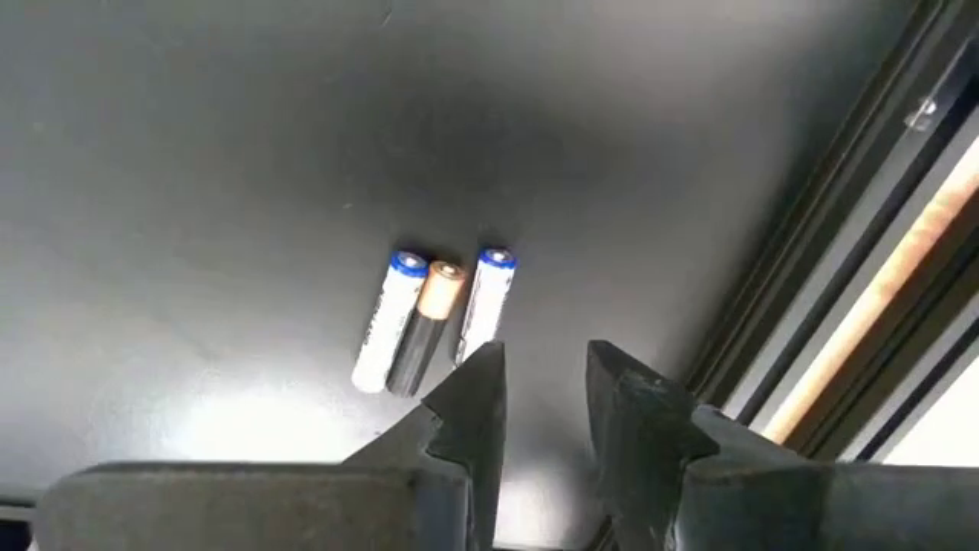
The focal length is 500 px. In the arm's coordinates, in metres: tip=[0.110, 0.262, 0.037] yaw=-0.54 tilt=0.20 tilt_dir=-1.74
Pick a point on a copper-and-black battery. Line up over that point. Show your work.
Copper-and-black battery: pixel (447, 276)
Spot straight below the gripper: (521, 276)
Gap right in the image ≈ -0.021 m
Gap up in the image ≈ 0.005 m
Image right, in the arm's axes = (cos(yaw), sin(yaw)) = (cos(-0.54), sin(-0.54)) = (0.858, -0.514)
Image up, in the arm's axes = (-sin(yaw), cos(yaw)) = (0.514, 0.858)
Move = gap right · image right + gap up · image up = -0.021 · (0.858, -0.514) + 0.005 · (0.514, 0.858) = (-0.015, 0.015) m
New position = tip + move = (0.110, 0.262) + (-0.015, 0.015) = (0.095, 0.277) m
Length of the move = √((-0.015)² + 0.015²) = 0.021 m
Lined up before the move (within 0.02 m)? 0.021 ≥ 0.02, so no
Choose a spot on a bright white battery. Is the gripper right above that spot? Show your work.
Bright white battery: pixel (409, 267)
Spot straight below the gripper: (521, 276)
Gap right in the image ≈ -0.031 m
Gap up in the image ≈ 0.008 m
Image right, in the arm's axes = (cos(yaw), sin(yaw)) = (cos(-0.54), sin(-0.54)) = (0.858, -0.514)
Image up, in the arm's axes = (-sin(yaw), cos(yaw)) = (0.514, 0.858)
Move = gap right · image right + gap up · image up = -0.031 · (0.858, -0.514) + 0.008 · (0.514, 0.858) = (-0.022, 0.023) m
New position = tip + move = (0.110, 0.262) + (-0.022, 0.023) = (0.088, 0.285) m
Length of the move = √((-0.022)² + 0.023²) = 0.032 m
Lined up (within 0.02 m)? 0.032 ≥ 0.02, so no
